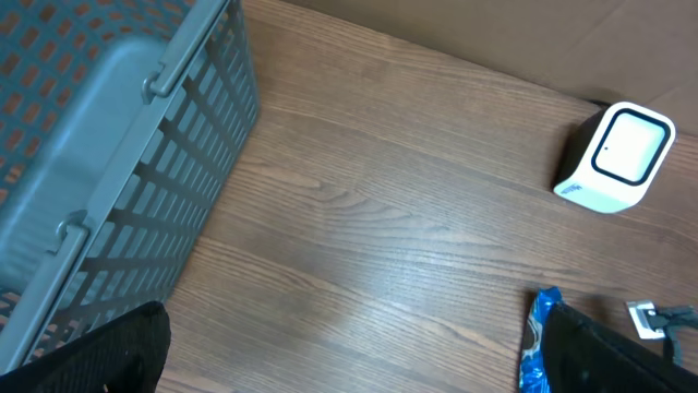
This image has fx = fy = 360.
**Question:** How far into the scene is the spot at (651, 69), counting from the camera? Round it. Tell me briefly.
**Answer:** It's about 44 cm away.

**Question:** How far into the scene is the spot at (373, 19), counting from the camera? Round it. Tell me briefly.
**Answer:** It's about 52 cm away.

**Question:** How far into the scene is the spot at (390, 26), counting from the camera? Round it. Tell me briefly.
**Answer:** It's about 53 cm away.

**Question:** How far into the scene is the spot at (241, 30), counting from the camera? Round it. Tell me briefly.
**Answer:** It's about 32 cm away.

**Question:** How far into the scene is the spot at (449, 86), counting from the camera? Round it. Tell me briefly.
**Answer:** It's about 53 cm away.

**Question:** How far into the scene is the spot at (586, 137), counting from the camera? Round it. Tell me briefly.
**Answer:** It's about 46 cm away.

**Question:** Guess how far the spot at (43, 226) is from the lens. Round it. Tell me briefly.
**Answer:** It's roughly 45 cm from the lens.

